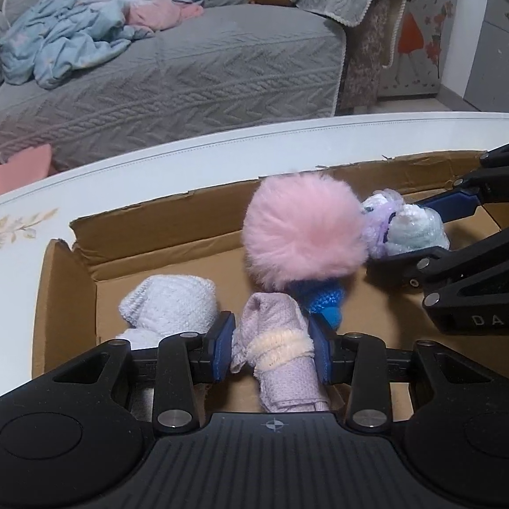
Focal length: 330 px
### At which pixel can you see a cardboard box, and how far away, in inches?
(67, 295), 6.1 inches

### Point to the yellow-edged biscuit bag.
No yellow-edged biscuit bag visible.

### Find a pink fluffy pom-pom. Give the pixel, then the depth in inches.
(304, 233), 6.1 inches

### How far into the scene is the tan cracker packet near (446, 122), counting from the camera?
Not visible.

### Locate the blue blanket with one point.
(76, 29)

